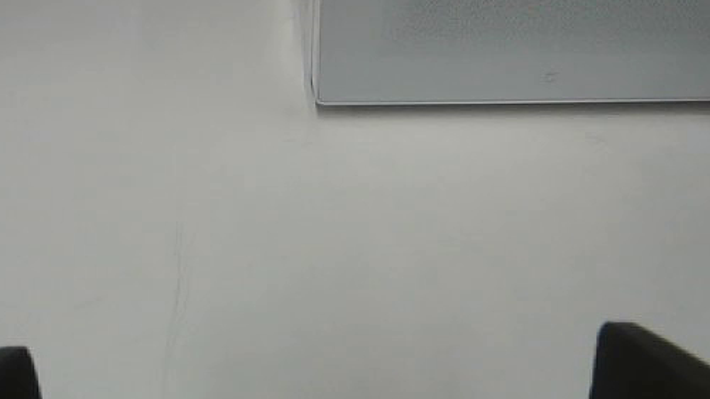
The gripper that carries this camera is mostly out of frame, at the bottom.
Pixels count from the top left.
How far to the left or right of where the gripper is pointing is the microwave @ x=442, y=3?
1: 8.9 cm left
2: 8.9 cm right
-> 2
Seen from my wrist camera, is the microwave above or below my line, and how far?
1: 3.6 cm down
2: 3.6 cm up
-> 2
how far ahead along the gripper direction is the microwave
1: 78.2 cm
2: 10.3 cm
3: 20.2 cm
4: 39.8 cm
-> 4
